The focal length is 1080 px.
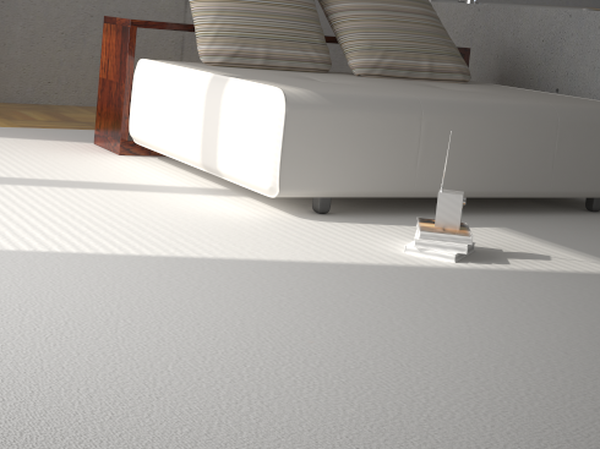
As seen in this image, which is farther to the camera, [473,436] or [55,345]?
[55,345]

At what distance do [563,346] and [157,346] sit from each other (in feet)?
3.62

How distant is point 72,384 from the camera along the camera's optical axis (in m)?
2.30

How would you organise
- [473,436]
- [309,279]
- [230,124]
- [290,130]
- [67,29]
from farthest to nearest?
[67,29] > [230,124] > [290,130] > [309,279] > [473,436]

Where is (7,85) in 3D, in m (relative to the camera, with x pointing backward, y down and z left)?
(-7.65, -1.00, 2.10)

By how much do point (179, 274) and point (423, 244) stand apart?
3.29ft

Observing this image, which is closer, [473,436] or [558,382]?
[473,436]

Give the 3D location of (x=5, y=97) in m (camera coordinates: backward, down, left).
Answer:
(-7.66, -0.91, 2.12)

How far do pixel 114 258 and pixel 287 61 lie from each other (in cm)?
247

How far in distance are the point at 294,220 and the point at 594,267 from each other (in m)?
1.15

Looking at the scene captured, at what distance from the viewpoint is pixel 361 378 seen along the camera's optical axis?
2536 mm

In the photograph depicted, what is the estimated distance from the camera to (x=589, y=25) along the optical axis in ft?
21.4

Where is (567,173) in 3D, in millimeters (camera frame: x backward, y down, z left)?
(-5072, -243, -1239)

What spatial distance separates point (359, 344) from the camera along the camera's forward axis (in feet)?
9.17

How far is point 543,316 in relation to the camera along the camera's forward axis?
10.7 feet

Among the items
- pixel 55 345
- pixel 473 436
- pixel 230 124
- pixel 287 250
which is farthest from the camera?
pixel 230 124

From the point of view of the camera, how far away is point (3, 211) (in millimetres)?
3954

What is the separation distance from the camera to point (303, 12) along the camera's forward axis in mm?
5751

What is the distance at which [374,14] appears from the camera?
597 centimetres

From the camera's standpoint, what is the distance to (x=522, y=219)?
4.92 meters

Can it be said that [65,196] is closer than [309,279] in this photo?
No

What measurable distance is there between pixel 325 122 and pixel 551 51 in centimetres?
296

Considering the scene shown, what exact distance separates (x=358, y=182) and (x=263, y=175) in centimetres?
41
